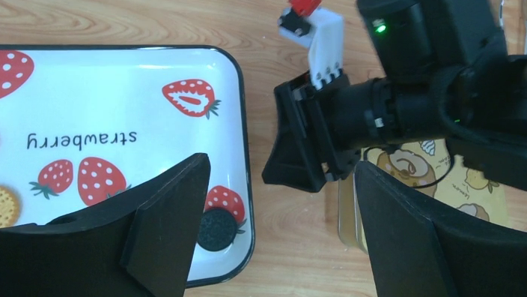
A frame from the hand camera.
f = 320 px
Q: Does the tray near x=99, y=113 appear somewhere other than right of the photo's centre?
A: Yes
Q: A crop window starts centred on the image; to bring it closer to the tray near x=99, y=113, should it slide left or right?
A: Left
